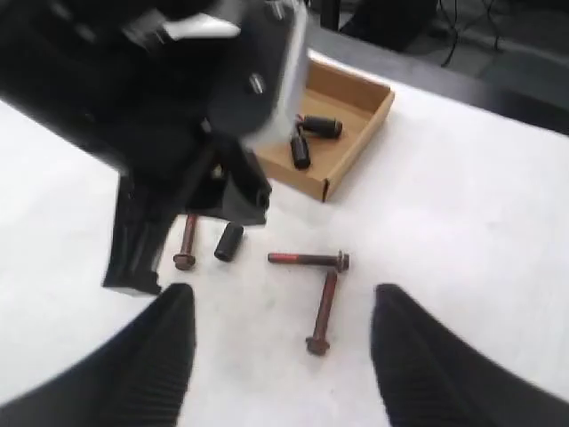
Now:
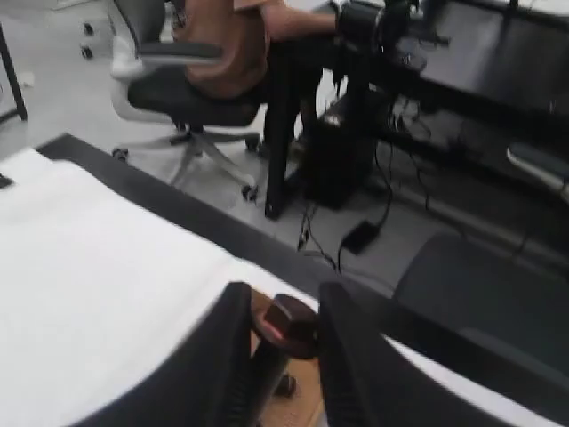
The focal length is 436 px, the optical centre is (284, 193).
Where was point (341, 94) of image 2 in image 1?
out of view
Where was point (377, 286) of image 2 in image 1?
hidden
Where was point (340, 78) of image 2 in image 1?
out of view
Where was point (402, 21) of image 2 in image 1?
out of view
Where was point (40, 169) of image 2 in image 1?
out of view
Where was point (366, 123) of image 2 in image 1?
out of view
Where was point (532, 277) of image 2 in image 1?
out of view
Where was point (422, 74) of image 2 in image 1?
out of view
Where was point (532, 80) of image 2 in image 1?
out of view
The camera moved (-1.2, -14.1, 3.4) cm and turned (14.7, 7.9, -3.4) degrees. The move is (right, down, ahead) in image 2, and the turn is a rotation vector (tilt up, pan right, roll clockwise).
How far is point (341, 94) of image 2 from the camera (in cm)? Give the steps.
Same point in image 1: out of view, so can't triangulate
Estimated depth: about 185.2 cm
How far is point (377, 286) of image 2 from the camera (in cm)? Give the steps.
Same point in image 1: hidden, so can't triangulate
Estimated depth: about 150.7 cm
